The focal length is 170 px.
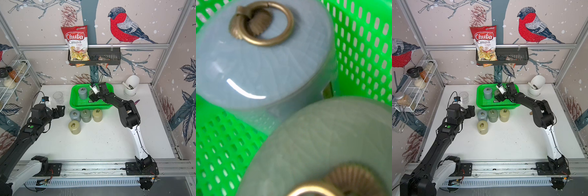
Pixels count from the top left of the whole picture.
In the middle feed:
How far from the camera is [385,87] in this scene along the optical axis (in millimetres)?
116

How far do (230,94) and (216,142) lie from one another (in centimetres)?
10.9

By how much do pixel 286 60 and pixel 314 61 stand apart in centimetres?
1.3

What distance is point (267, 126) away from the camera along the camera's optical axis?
10.4 cm

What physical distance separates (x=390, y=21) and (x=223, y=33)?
0.089 metres

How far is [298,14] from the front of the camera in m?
0.086

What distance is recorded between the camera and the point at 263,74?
0.265ft

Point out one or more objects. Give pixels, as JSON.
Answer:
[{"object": "grey-green tea canister", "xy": [340, 138]}]

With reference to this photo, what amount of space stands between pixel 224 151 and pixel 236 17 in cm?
12.0

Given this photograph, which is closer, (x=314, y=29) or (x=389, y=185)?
(x=389, y=185)

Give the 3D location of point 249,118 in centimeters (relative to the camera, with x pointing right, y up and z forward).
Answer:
(-2.0, -0.9, 9.6)

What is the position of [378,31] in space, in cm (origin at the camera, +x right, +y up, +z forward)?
(5.4, 4.0, 9.6)

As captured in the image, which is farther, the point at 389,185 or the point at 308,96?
the point at 308,96

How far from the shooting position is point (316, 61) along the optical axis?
78 mm

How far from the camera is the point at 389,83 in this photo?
11.1 centimetres

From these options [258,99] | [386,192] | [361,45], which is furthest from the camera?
[361,45]

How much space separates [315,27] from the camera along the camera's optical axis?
82 mm

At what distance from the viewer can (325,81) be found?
0.286 ft
